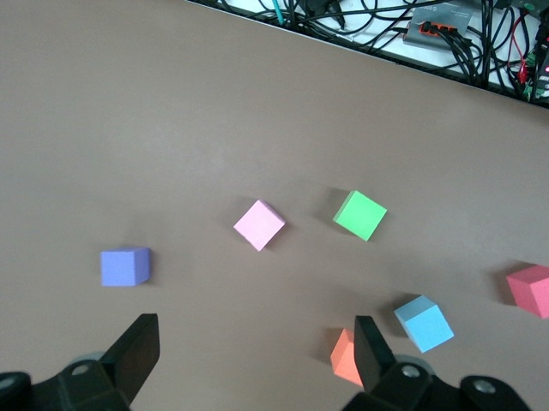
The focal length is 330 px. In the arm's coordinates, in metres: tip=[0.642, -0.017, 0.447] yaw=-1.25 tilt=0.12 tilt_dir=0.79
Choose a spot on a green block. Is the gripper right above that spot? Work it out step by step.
Green block: pixel (361, 214)
Where the gripper would land: (285, 246)
Gap right in the picture ≈ 0.129 m
Gap up in the picture ≈ 0.057 m
Picture right, in the arm's axes = (cos(yaw), sin(yaw)) = (cos(-1.25), sin(-1.25)) = (0.315, -0.949)
Picture up, in the arm's axes = (-sin(yaw), cos(yaw)) = (0.949, 0.315)
Move = gap right × picture right + gap up × picture up = 0.129 × (0.315, -0.949) + 0.057 × (0.949, 0.315) = (0.095, -0.104) m
Target = tip + move = (0.642, -0.017) + (0.095, -0.104) = (0.737, -0.121) m
Length of the move = √(0.095² + (-0.104)²) = 0.141 m
Lined up (within 0.02 m)? 0.141 ≥ 0.02, so no
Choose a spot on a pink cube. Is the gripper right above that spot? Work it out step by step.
Pink cube: pixel (258, 226)
Where the gripper would land: (285, 246)
Gap right in the picture ≈ -0.042 m
Gap up in the picture ≈ 0.040 m
Picture right, in the arm's axes = (cos(yaw), sin(yaw)) = (cos(-1.25), sin(-1.25)) = (0.315, -0.949)
Picture up, in the arm's axes = (-sin(yaw), cos(yaw)) = (0.949, 0.315)
Move = gap right × picture right + gap up × picture up = -0.042 × (0.315, -0.949) + 0.040 × (0.949, 0.315) = (0.025, 0.052) m
Target = tip + move = (0.642, -0.017) + (0.025, 0.052) = (0.667, 0.035) m
Length of the move = √(0.025² + 0.052²) = 0.058 m
Lined up (within 0.02 m)? 0.058 ≥ 0.02, so no
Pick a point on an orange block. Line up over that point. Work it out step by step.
Orange block: pixel (341, 357)
Where the gripper would land: (285, 246)
Gap right in the picture ≈ 0.092 m
Gap up in the picture ≈ -0.182 m
Picture right, in the arm's axes = (cos(yaw), sin(yaw)) = (cos(-1.25), sin(-1.25)) = (0.315, -0.949)
Picture up, in the arm's axes = (-sin(yaw), cos(yaw)) = (0.949, 0.315)
Move = gap right × picture right + gap up × picture up = 0.092 × (0.315, -0.949) + (-0.182) × (0.949, 0.315) = (-0.144, -0.145) m
Target = tip + move = (0.642, -0.017) + (-0.144, -0.145) = (0.498, -0.162) m
Length of the move = √((-0.144)² + (-0.145)²) = 0.204 m
Lined up already (within 0.02 m)? 0.204 ≥ 0.02, so no
